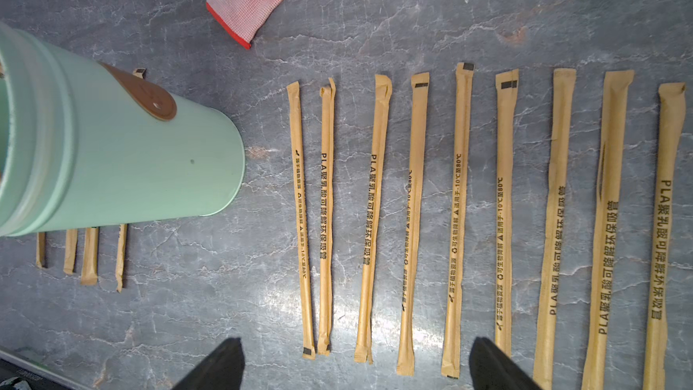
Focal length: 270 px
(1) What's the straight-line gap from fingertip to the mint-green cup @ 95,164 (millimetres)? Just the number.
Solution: 167
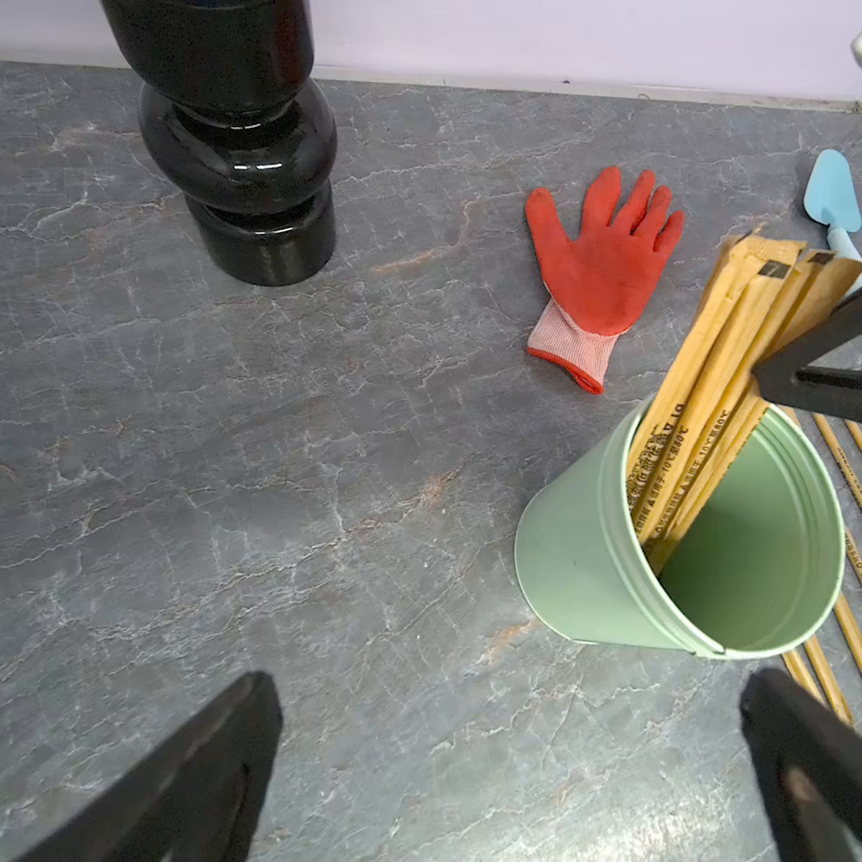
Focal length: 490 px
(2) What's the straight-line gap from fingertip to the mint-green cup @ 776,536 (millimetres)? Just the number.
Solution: 194
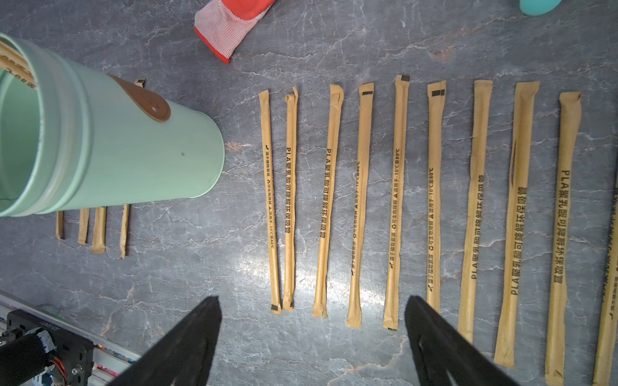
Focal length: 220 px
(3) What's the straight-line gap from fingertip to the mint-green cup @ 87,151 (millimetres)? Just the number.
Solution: 164
